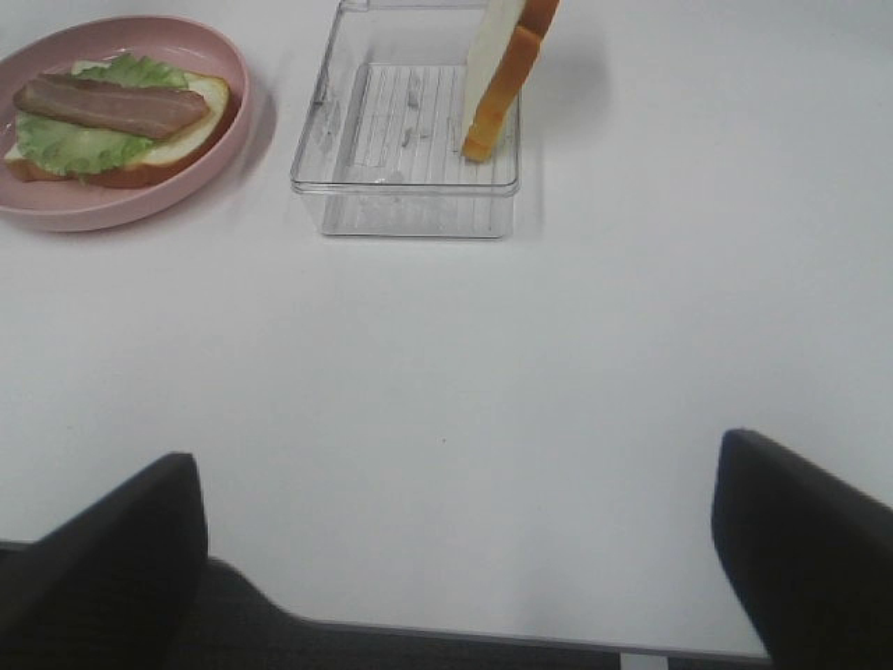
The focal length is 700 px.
Where does the bread slice at 504,52 sit relative to the end effector, in its frame, along all three axes? Reply in plain English. -> Along the gripper's own axes, the bread slice at 504,52 is offset from the fingertips by 0.039 m to the right, 0.067 m up and 0.313 m forward.
Give the horizontal offset in the image from the fingertips to the plate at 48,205. Reply in plain English. -> The lateral offset of the plate from the gripper fingertips is 0.247 m to the left.
Camera distance of the plate? Reply in plain English. -> The distance from the camera to the plate is 0.449 m.
